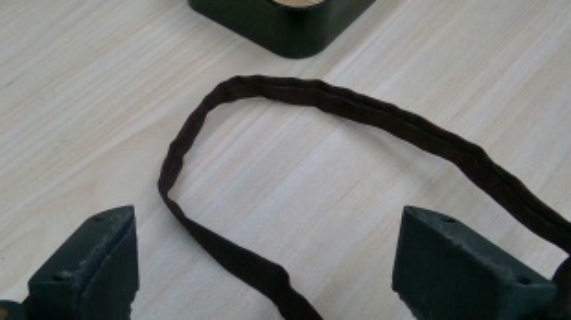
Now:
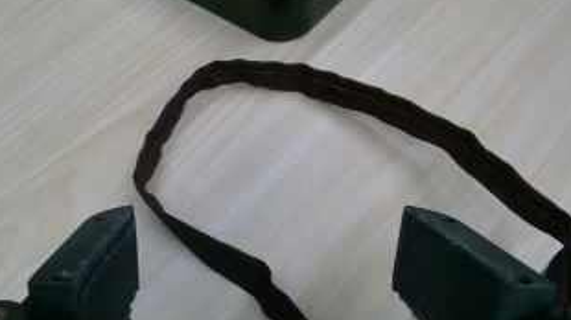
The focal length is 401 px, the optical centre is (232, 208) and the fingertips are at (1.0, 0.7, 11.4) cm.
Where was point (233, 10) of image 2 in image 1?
[251, 28]
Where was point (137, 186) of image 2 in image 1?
[160, 193]
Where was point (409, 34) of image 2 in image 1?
[420, 53]
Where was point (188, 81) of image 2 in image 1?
[210, 95]
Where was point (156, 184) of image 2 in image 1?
[178, 192]
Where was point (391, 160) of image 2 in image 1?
[403, 173]
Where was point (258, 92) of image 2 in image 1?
[276, 107]
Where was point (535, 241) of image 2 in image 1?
[542, 252]
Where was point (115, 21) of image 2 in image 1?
[138, 37]
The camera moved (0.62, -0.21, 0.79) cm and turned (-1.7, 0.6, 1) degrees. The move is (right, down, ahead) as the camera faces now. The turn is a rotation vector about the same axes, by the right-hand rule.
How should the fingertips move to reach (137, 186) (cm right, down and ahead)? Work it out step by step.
In image 1: (160, 193)
Lens distortion: small
With the camera's turn undone = (160, 193) rotated by (1.7, -0.6, -1) degrees = (155, 182)
Disparity in x = 155 - 137 = 18 px
Pixels from centre = 155 - 232 = -77 px
Depth = (focal length * move right - pixels from centre * move ahead) / disparity = (401 * 0.62 - (-77) * 0.79) / 18 = (248.62 - (-60.83)) / 18 = 309.45 / 18 = 17.2 cm
Right of the camera = (x - centre x) * depth / focal length = (137 - 232) * 17.2 / 401 = -4.1 cm
Down from the camera = (y - centre y) * depth / focal length = (186 - 208) * 17.2 / 401 = -0.9 cm
Offset = (right, down, depth) - fingertips = (-4.1, -0.9, 17.2) - (1.0, 0.7, 11.4) = (-5.1, -1.6, 5.8) cm
Would the fingertips close on that exact spot? no
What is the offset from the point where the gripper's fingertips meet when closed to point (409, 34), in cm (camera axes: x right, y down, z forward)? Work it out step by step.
In image 1: (420, 53)
Lens distortion: small
With the camera's turn undone = (420, 53) rotated by (1.7, -0.6, -1) degrees = (414, 37)
Disparity in x = 414 - 409 = 5 px, too small to triangulate
Estimated depth ≈ 19.3 cm
Right of the camera = (x - centre x) * depth / focal length = (409 - 232) * 19.3 / 401 = 8.5 cm
Down from the camera = (y - centre y) * depth / focal length = (34 - 208) * 19.3 / 401 = -8.4 cm
Offset = (right, down, depth) - fingertips = (8.5, -8.4, 19.3) - (1.0, 0.7, 11.4) = (7.5, -9.1, 7.9) cm
Would the fingertips close on that exact spot? no
